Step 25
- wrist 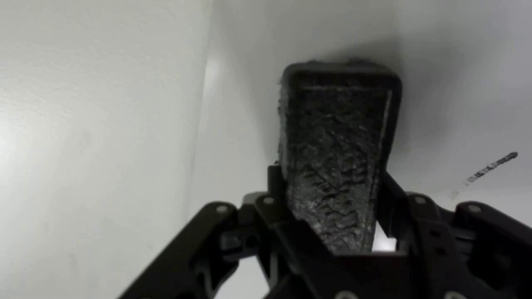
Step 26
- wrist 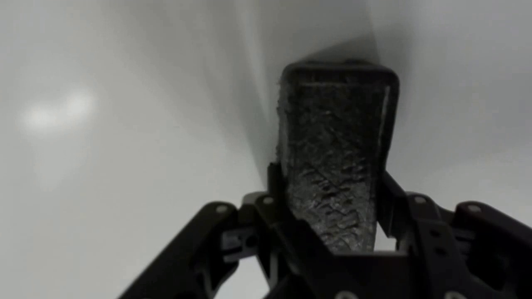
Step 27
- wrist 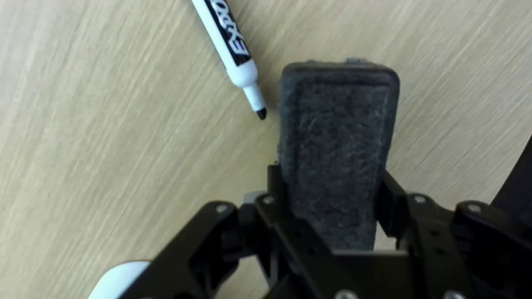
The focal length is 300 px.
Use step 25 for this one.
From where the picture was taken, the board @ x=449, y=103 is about 15cm away.
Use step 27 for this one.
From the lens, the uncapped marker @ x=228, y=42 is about 17cm away.
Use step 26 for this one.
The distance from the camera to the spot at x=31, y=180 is 16cm.
